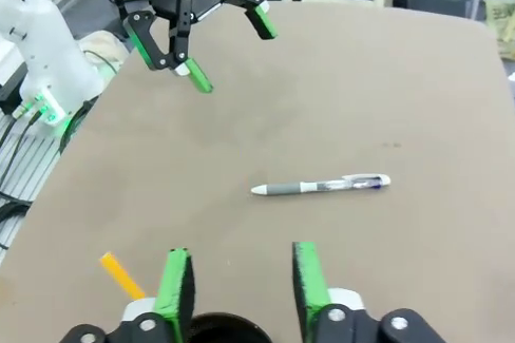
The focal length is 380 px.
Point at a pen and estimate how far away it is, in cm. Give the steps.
Position in the image: (356, 182)
Opposite edges: (251, 189), (390, 179)
Size in the image = √((390 - 251)² + (189 - 179)²) = 139 px
Physical size ≈ 14.1 cm
Depth = focal length × physical size / size in the image = 380 × 14.1 / 139 = 38.5 cm
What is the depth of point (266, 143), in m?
0.429
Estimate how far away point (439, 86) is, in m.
0.435
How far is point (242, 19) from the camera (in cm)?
60.0
